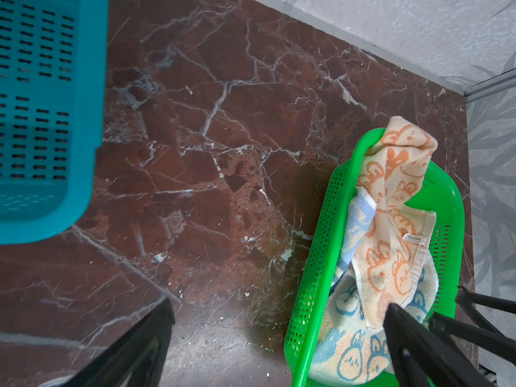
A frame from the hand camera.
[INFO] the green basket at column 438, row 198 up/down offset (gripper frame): Down 9.7 cm
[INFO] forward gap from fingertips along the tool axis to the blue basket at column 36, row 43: 20.4 cm
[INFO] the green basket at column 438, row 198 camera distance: 39.3 cm
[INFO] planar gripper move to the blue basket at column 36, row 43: Left 24.3 cm, then up 11.6 cm
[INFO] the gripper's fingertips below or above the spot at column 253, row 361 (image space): Above
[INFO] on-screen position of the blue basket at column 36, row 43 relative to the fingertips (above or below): Above
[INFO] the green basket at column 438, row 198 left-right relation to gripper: Right
